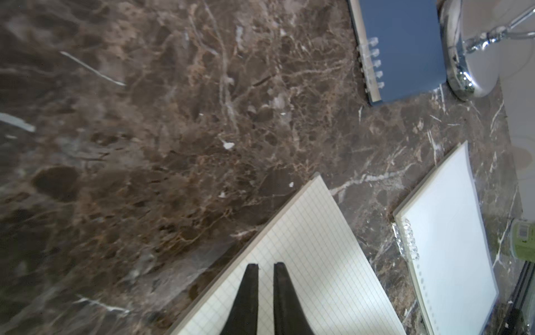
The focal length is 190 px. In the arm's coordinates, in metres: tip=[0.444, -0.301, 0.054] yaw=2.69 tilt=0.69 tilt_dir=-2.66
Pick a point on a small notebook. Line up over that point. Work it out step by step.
Small notebook: at (307, 237)
Where the gripper would land: (242, 249)
Offset right in the picture ≈ 0.055 m
Offset up in the picture ≈ 0.000 m
Picture right, in the arm's axes = (cos(yaw), sin(yaw)) = (cos(2.69), sin(2.69)) = (-0.900, 0.436)
Picture up, in the arm's axes = (-sin(yaw), cos(yaw)) = (-0.436, -0.900)
Move = offset right * picture right + offset up * picture up = 0.055 * (-0.900, 0.436) + 0.000 * (-0.436, -0.900) = (-0.050, 0.024) m
Goal = tip + move = (0.444, -0.301) + (-0.050, 0.024) = (0.394, -0.277) m
Distance to move = sqrt((-0.050)^2 + 0.024^2) = 0.055 m
Lined up before moving (within 0.02 m)? 0.055 >= 0.02, so no
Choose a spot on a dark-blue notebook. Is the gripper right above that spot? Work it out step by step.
Dark-blue notebook: at (396, 27)
Where the gripper would land: (242, 249)
Offset right in the picture ≈ 0.162 m
Offset up in the picture ≈ 0.192 m
Picture right, in the arm's axes = (cos(yaw), sin(yaw)) = (cos(2.69), sin(2.69)) = (-0.900, 0.436)
Picture up, in the arm's axes = (-sin(yaw), cos(yaw)) = (-0.436, -0.900)
Move = offset right * picture right + offset up * picture up = 0.162 * (-0.900, 0.436) + 0.192 * (-0.436, -0.900) = (-0.230, -0.102) m
Goal = tip + move = (0.444, -0.301) + (-0.230, -0.102) = (0.214, -0.403) m
Distance to move = sqrt((-0.230)^2 + (-0.102)^2) = 0.252 m
Lined up (within 0.02 m)? 0.252 >= 0.02, so no
